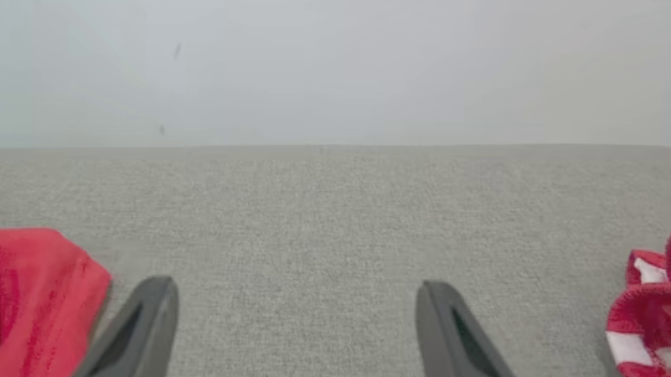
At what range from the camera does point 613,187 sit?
38.1 cm

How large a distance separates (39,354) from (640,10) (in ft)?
2.097

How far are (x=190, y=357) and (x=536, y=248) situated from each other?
0.581 ft

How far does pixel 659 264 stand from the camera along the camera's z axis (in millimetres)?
281

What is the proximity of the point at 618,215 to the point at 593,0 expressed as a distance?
36.2cm

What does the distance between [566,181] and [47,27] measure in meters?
0.517

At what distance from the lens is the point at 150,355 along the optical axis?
0.087 metres

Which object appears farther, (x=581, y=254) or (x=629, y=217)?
(x=629, y=217)

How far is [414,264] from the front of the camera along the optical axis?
0.290 meters

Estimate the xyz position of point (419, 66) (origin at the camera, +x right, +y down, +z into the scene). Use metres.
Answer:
(0.087, -0.127, 0.654)

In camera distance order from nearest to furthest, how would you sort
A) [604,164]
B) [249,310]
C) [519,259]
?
[249,310] < [519,259] < [604,164]

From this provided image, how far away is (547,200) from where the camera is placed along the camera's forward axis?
358mm

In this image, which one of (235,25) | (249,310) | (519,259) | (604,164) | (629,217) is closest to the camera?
(249,310)

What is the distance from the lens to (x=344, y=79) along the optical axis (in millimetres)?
658

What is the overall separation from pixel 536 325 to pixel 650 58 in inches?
20.14

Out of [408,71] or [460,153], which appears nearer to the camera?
[460,153]

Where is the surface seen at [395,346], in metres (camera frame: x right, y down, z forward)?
(0.023, 0.063, 0.242)

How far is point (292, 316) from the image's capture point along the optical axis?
0.253 meters

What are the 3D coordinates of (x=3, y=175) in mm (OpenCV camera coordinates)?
(-207, -8, 368)

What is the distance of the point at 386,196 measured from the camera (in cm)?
35.1

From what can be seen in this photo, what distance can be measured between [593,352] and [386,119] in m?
0.461

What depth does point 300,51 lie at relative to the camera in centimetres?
64.0

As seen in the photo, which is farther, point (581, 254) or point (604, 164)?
point (604, 164)
